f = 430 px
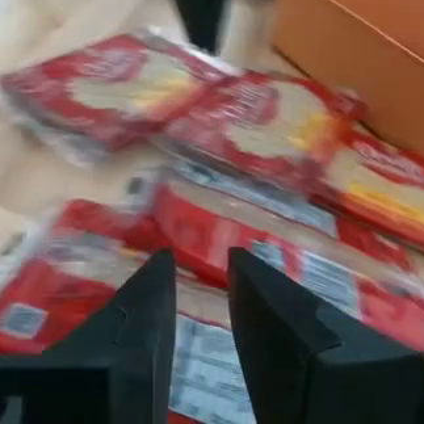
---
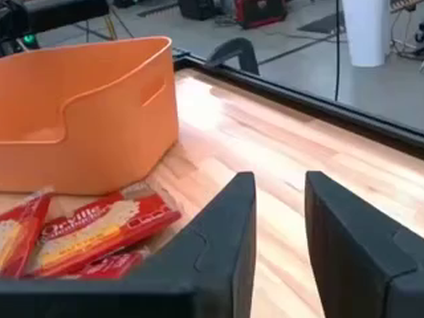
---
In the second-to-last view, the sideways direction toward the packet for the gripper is left.
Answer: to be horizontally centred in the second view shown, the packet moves right.
